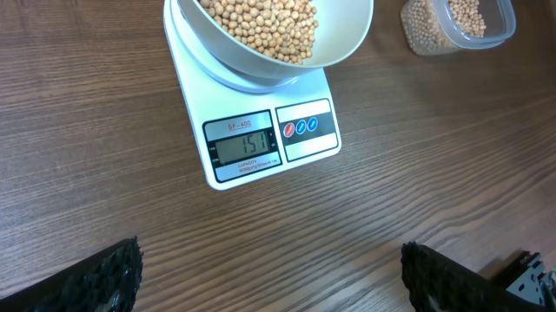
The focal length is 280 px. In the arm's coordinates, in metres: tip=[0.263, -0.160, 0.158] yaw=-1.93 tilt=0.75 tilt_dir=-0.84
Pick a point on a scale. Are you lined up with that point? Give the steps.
Scale: at (265, 122)
Going straight down, the gripper lands at: (200, 227)
Offset right in the image ≈ 0.052 m
Offset up in the image ≈ 0.098 m
Image right, in the arm's axes = (cos(yaw), sin(yaw)) = (cos(-1.93), sin(-1.93)) = (-0.352, -0.936)
Image up, in the arm's axes = (-sin(yaw), cos(yaw)) = (0.936, -0.352)
Move = offset right * image right + offset up * image up = 0.052 * (-0.352, -0.936) + 0.098 * (0.936, -0.352) = (0.073, -0.083) m
Target = tip + move = (0.263, -0.160) + (0.073, -0.083) = (0.336, -0.243) m
Distance to move = sqrt(0.073^2 + (-0.083)^2) = 0.111 m
Lined up (within 0.02 m)? 0.111 >= 0.02, so no
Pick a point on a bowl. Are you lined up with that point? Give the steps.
Bowl: at (344, 16)
Going straight down, the gripper lands at: (200, 227)
Offset right in the image ≈ 0.105 m
Offset up in the image ≈ 0.191 m
Image right, in the arm's axes = (cos(yaw), sin(yaw)) = (cos(-1.93), sin(-1.93)) = (-0.352, -0.936)
Image up, in the arm's axes = (-sin(yaw), cos(yaw)) = (0.936, -0.352)
Move = offset right * image right + offset up * image up = 0.105 * (-0.352, -0.936) + 0.191 * (0.936, -0.352) = (0.142, -0.166) m
Target = tip + move = (0.263, -0.160) + (0.142, -0.166) = (0.405, -0.326) m
Distance to move = sqrt(0.142^2 + (-0.166)^2) = 0.218 m
Lined up (within 0.02 m)? 0.218 >= 0.02, so no
